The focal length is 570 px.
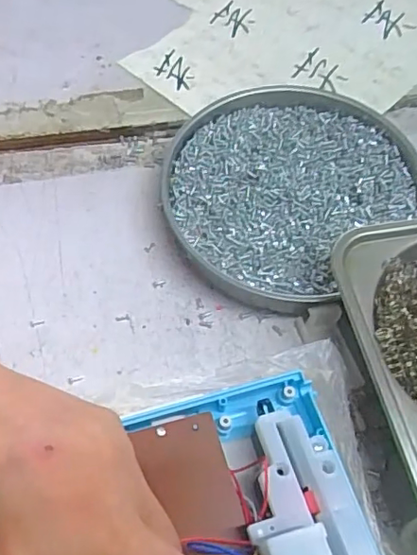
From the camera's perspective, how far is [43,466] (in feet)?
0.492

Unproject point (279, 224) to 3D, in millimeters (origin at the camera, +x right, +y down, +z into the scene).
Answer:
(38, -28, 308)

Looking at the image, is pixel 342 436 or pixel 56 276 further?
pixel 56 276

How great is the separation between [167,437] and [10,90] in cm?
24.3

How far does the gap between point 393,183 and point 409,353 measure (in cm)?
10.9

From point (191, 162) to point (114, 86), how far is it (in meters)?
0.085

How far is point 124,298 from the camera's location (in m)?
0.292

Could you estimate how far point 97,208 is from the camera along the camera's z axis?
32.0 centimetres

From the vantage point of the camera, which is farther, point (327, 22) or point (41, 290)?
point (327, 22)

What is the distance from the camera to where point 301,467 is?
204 mm

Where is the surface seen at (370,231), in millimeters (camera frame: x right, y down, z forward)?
(74, -21, 267)

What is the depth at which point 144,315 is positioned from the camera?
11.35 inches

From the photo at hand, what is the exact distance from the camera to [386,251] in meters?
0.265

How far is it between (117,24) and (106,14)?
1.3 centimetres

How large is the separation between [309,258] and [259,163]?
6.7 centimetres

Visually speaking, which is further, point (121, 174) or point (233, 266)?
point (121, 174)

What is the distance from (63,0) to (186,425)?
325mm

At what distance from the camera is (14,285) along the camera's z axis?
0.291m

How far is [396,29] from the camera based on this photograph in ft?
1.279

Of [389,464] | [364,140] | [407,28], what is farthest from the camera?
[407,28]

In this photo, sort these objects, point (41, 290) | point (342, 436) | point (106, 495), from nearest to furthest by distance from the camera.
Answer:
point (106, 495) → point (342, 436) → point (41, 290)

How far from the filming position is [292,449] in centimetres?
20.7

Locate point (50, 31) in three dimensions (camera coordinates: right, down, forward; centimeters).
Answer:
(-10.7, -16.6, 38.2)
